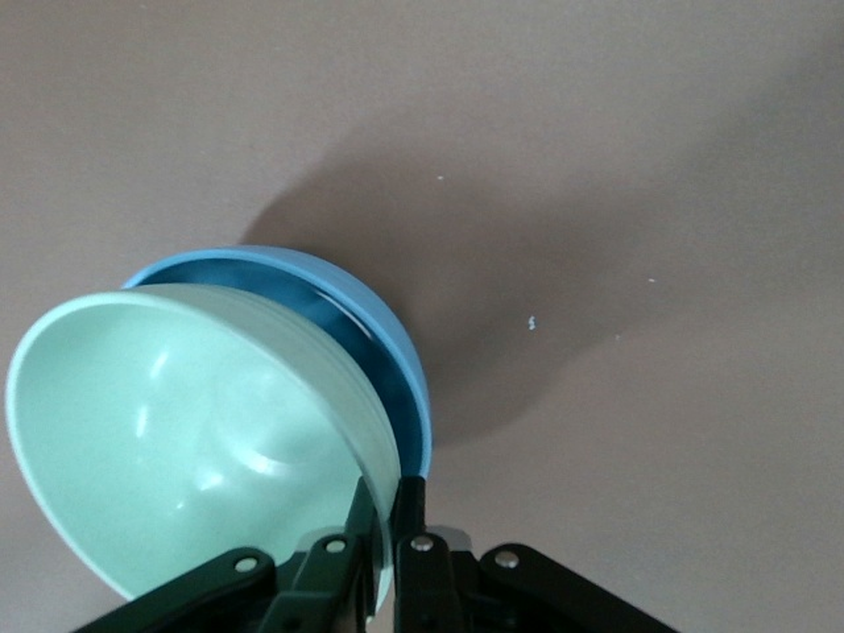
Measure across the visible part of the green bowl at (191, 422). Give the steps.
True size ≈ 12.1 cm
Edge pixels: (11, 437), (395, 445)
Apparent size = sqrt((395 - 11)^2 + (445 - 437)^2) = 384 px
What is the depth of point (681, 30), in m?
0.160
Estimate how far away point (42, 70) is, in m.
0.200
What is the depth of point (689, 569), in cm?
23.9
